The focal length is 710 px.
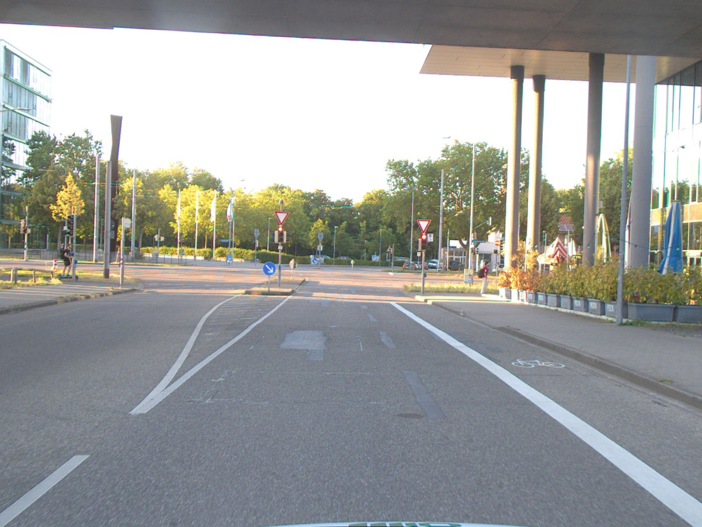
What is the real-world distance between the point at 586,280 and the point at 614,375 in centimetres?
1182

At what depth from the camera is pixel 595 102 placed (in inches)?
1193

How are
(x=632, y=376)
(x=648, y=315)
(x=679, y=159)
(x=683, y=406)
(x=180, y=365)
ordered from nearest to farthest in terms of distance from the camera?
(x=683, y=406)
(x=632, y=376)
(x=180, y=365)
(x=648, y=315)
(x=679, y=159)

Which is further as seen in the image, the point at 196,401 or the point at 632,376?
the point at 632,376

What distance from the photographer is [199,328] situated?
52.7 feet

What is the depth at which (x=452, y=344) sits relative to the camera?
13.5m

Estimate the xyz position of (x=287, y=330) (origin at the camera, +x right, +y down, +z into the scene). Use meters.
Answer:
(-1.42, 1.43, 15.94)

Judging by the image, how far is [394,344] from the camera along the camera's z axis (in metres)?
13.6

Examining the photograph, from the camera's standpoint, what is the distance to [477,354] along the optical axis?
11913 mm

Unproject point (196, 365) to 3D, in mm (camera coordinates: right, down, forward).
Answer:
(-2226, 1392, 10256)

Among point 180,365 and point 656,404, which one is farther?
point 180,365

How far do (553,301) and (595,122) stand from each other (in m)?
9.93

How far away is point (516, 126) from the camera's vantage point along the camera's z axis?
33757 millimetres

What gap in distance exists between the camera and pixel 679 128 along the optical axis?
3357 centimetres

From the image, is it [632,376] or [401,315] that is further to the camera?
[401,315]

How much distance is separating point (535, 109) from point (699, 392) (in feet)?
96.7

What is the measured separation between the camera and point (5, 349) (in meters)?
12.2

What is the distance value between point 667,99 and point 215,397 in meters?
33.3

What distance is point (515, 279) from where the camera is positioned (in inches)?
1144

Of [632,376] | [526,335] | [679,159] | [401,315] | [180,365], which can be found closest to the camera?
[632,376]

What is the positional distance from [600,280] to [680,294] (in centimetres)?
219

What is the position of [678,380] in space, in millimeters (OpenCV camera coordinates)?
(4018, 1368, 8608)

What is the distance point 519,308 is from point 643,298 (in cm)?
680
